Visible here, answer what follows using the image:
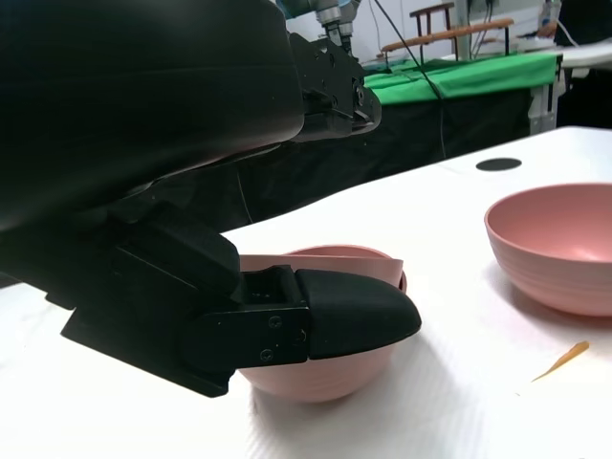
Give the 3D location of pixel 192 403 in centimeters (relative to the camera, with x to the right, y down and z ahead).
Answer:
(-7.7, 11.3, 24.4)

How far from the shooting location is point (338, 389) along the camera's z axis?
0.193m

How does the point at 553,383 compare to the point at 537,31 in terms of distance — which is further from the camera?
the point at 537,31

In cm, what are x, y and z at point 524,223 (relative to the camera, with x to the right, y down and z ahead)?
(17.1, -0.5, 30.1)

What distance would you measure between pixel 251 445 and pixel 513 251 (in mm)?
193

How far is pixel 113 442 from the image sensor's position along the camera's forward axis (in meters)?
0.219

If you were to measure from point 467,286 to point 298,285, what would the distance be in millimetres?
231

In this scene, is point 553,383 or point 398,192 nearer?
point 553,383

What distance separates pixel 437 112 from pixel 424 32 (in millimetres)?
498

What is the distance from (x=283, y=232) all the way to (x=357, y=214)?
98 millimetres

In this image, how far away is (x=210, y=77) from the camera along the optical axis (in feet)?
0.222

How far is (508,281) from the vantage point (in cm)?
29.6

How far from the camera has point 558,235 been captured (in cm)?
30.4

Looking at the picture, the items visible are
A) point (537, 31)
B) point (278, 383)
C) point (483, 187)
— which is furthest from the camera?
point (537, 31)

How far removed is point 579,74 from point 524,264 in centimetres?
116.9

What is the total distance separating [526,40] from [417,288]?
1296mm

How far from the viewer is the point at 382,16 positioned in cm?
189.4

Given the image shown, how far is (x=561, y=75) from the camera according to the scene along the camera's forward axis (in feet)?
2.966

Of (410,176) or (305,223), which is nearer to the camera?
(305,223)

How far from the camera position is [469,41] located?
4.180 ft

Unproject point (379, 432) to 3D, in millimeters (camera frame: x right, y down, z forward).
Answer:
(36, 108, 200)

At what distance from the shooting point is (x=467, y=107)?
89.0 centimetres

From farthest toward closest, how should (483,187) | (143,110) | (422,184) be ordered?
(422,184)
(483,187)
(143,110)
